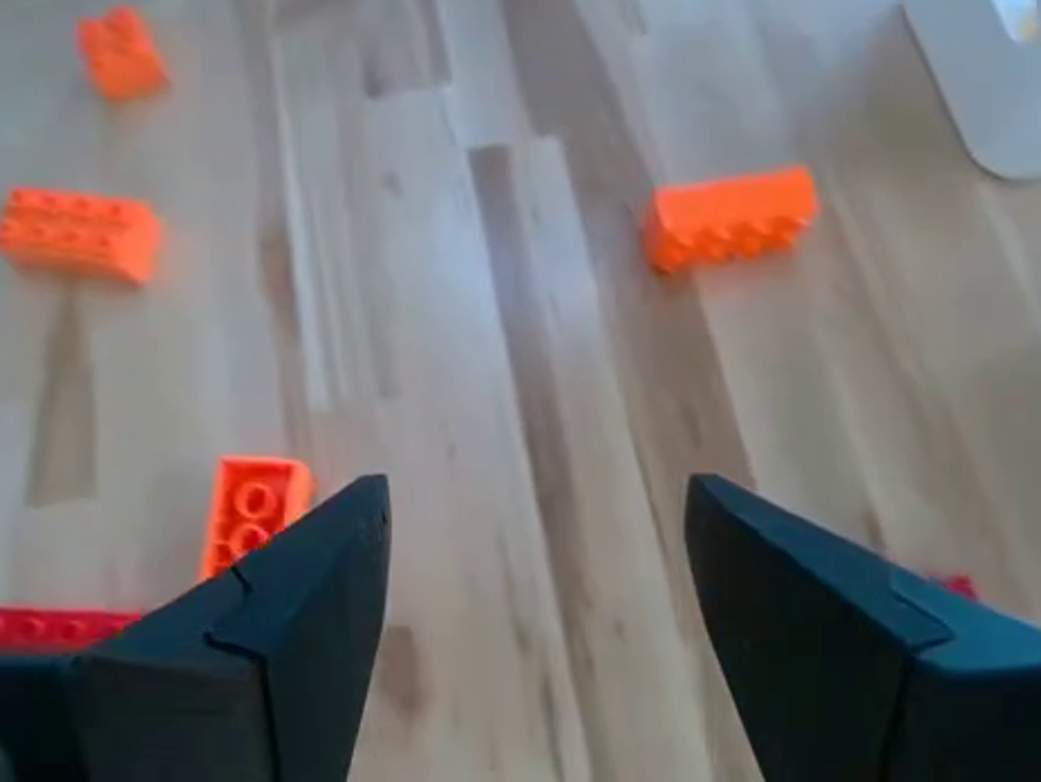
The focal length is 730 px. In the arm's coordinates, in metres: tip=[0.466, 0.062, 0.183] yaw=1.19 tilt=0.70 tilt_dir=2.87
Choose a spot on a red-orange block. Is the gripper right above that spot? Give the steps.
Red-orange block: at (88, 234)
Where the gripper would land: (545, 586)
Error right in the image ≈ -0.197 m
Error up in the image ≈ 0.146 m
Image right, in the arm's axes = (cos(yaw), sin(yaw)) = (cos(1.19), sin(1.19)) = (0.372, 0.928)
Image up, in the arm's axes = (-sin(yaw), cos(yaw)) = (-0.928, 0.372)
Move = error right * image right + error up * image up = -0.197 * (0.372, 0.928) + 0.146 * (-0.928, 0.372) = (-0.209, -0.129) m
Target = tip + move = (0.466, 0.062) + (-0.209, -0.129) = (0.257, -0.067) m
Distance to move = sqrt((-0.209)^2 + (-0.129)^2) = 0.246 m
Lined up (within 0.02 m)? 0.246 >= 0.02, so no
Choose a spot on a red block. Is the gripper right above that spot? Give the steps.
Red block: at (12, 628)
Where the gripper would land: (545, 586)
Error right in the image ≈ -0.199 m
Error up in the image ≈ -0.018 m
Image right, in the arm's axes = (cos(yaw), sin(yaw)) = (cos(1.19), sin(1.19)) = (0.372, 0.928)
Image up, in the arm's axes = (-sin(yaw), cos(yaw)) = (-0.928, 0.372)
Move = error right * image right + error up * image up = -0.199 * (0.372, 0.928) + (-0.018) * (-0.928, 0.372) = (-0.057, -0.191) m
Target = tip + move = (0.466, 0.062) + (-0.057, -0.191) = (0.409, -0.129) m
Distance to move = sqrt((-0.057)^2 + (-0.191)^2) = 0.199 m
Lined up (within 0.02 m)? 0.199 >= 0.02, so no
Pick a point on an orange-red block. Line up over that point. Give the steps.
Orange-red block: at (739, 218)
Where the gripper would land: (545, 586)
Error right in the image ≈ 0.082 m
Error up in the image ≈ 0.143 m
Image right, in the arm's axes = (cos(yaw), sin(yaw)) = (cos(1.19), sin(1.19)) = (0.372, 0.928)
Image up, in the arm's axes = (-sin(yaw), cos(yaw)) = (-0.928, 0.372)
Move = error right * image right + error up * image up = 0.082 * (0.372, 0.928) + 0.143 * (-0.928, 0.372) = (-0.102, 0.129) m
Target = tip + move = (0.466, 0.062) + (-0.102, 0.129) = (0.364, 0.191) m
Distance to move = sqrt((-0.102)^2 + 0.129^2) = 0.164 m
Lined up before the move (within 0.02 m)? 0.164 >= 0.02, so no
